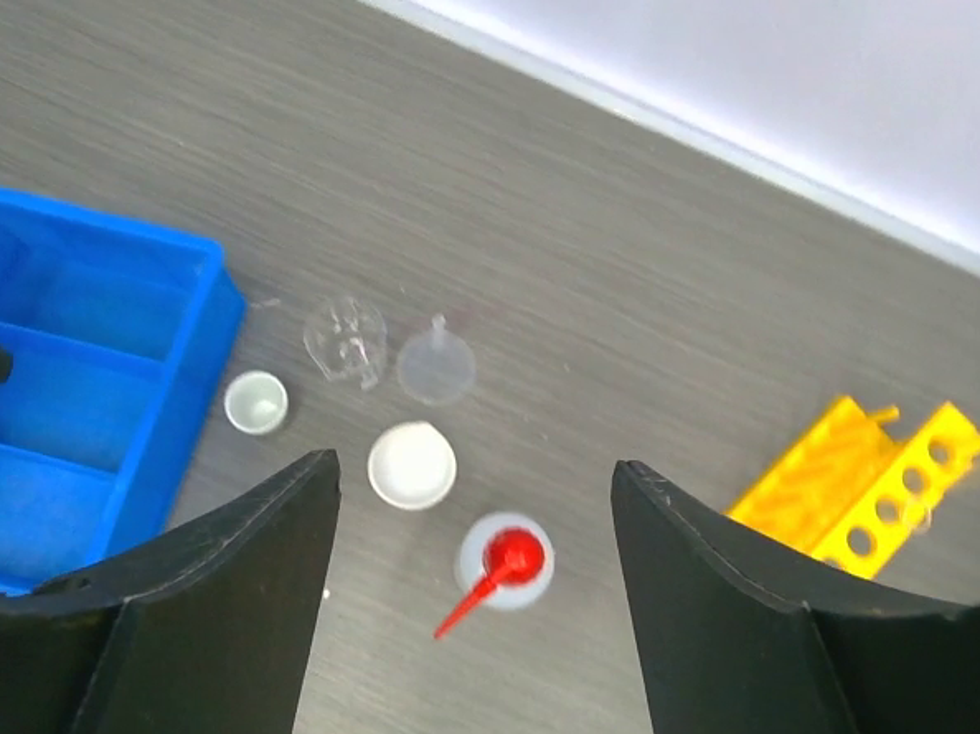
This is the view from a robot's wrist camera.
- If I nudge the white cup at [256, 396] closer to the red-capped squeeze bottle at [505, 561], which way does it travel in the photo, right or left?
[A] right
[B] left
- A
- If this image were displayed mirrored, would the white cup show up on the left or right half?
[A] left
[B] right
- B
